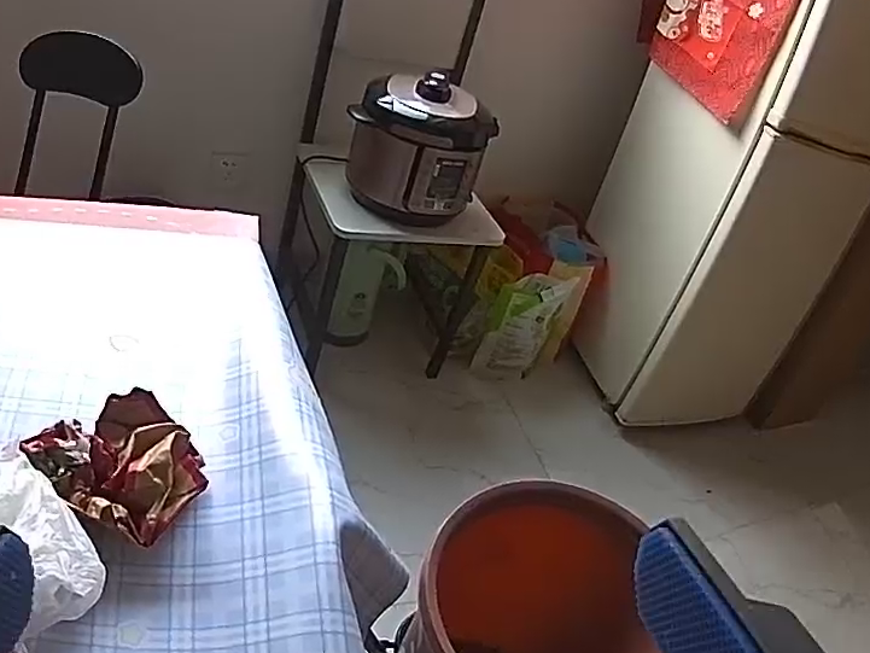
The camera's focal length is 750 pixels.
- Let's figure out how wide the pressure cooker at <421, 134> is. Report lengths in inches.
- Maybe 11 inches.
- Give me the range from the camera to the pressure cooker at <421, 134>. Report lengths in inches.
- The depth is 55 inches.
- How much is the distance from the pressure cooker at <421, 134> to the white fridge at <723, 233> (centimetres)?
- Straight line: 70 centimetres.
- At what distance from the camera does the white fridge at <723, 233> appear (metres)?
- It's about 1.45 metres away.
